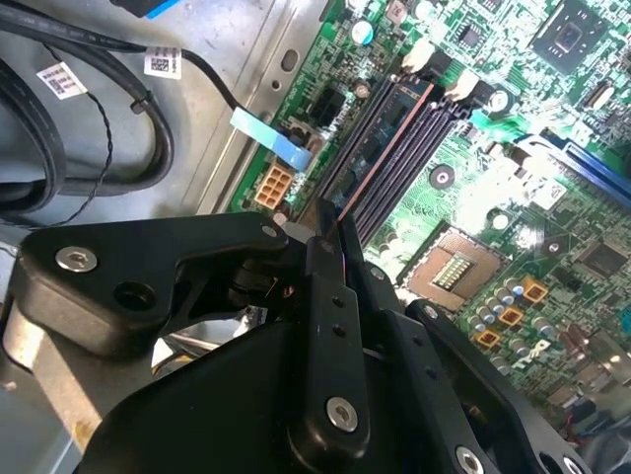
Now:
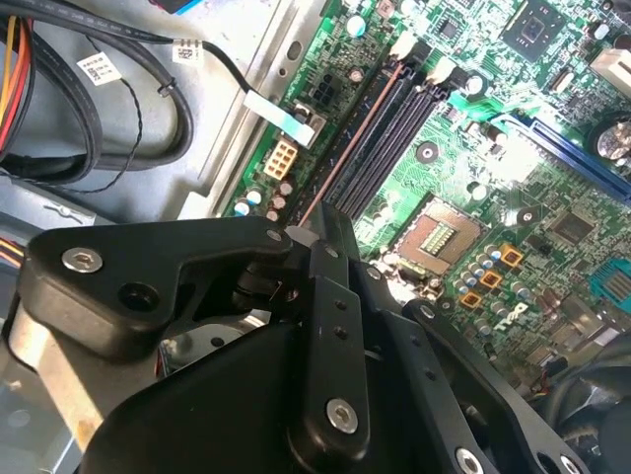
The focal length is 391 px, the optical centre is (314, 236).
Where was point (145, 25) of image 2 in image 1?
[114, 30]
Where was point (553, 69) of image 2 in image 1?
[590, 83]
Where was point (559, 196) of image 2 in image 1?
[590, 224]
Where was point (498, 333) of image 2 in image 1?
[516, 371]
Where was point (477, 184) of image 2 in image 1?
[498, 212]
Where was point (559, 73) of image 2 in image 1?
[596, 87]
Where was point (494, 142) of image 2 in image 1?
[519, 166]
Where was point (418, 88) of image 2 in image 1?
[434, 105]
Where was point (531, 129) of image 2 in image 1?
[564, 152]
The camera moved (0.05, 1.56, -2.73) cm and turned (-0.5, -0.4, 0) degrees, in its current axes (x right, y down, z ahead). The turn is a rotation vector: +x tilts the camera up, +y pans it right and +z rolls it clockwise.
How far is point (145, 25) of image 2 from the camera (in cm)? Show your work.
Match in image 1: (114, 30)
Lens distortion: small
Corrected for the turn = (114, 30) rotated by (0.5, 0.4, 0) degrees = (117, 26)
Disparity in x = 117 - 145 = -28 px
Pixels from centre = 117 - 314 = -197 px
Depth = (focal length * move right - pixels from centre * move ahead) / disparity = (391 * 0.05 - (-197) * (-2.73)) / (-28) = (19.55 - 537.81) / (-28) = -518.26 / (-28) = 18.5 cm
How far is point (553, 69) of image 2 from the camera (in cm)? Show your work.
Match in image 1: (590, 83)
Lens distortion: small
Corrected for the turn = (590, 83) rotated by (0.5, 0.4, 0) degrees = (595, 78)
Disparity in x = 595 - 553 = 42 px
Pixels from centre = 595 - 314 = 281 px
Depth = (focal length * move right - pixels from centre * move ahead) / disparity = (391 * 0.05 - 281 * (-2.73)) / 42 = (19.55 - (-767.13)) / 42 = 786.68 / 42 = 18.7 cm
